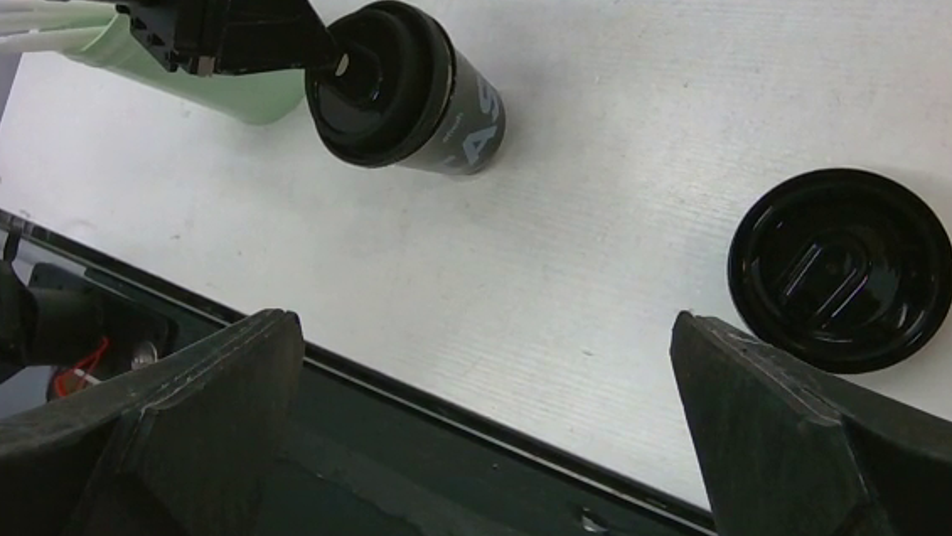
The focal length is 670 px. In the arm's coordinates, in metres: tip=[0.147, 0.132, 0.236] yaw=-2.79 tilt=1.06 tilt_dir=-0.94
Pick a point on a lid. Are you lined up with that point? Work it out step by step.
Lid: pixel (839, 257)
Going straight down, the gripper lands at: (670, 291)
Error right in the picture ≈ 0.083 m
Error up in the picture ≈ 0.015 m
Picture right, in the arm's axes = (cos(yaw), sin(yaw)) = (cos(-2.79), sin(-2.79)) = (-0.939, -0.344)
Picture up, in the arm's axes = (-sin(yaw), cos(yaw)) = (0.344, -0.939)
Move = error right × picture right + error up × picture up = 0.083 × (-0.939, -0.344) + 0.015 × (0.344, -0.939) = (-0.073, -0.043) m
Goal = tip + move = (0.147, 0.132) + (-0.073, -0.043) = (0.074, 0.089) m
Distance to move = √((-0.073)² + (-0.043)²) = 0.085 m
Lined up (within 0.02 m)? 0.085 ≥ 0.02, so no
